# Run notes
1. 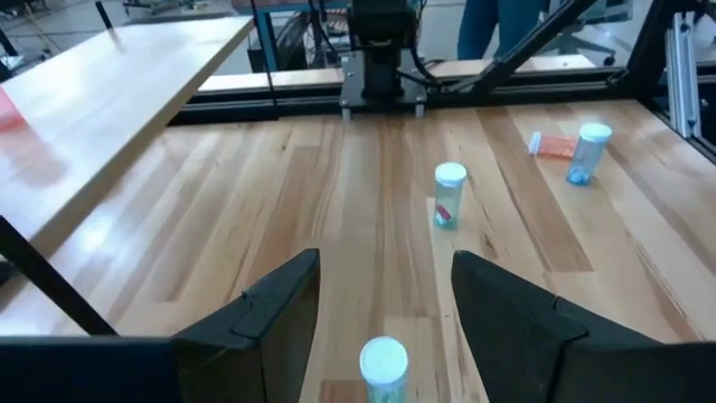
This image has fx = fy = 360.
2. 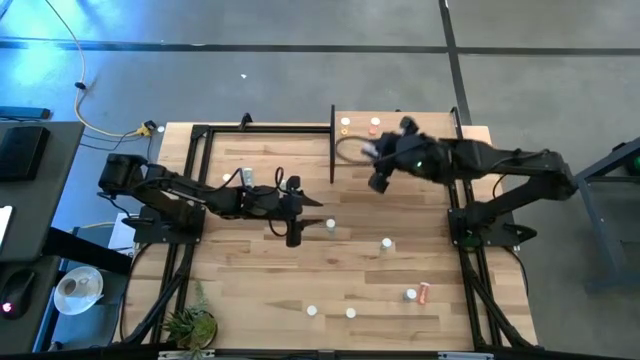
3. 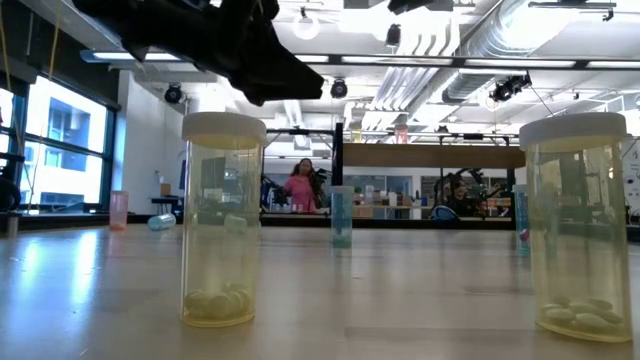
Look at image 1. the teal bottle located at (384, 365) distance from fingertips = 11 centimeters
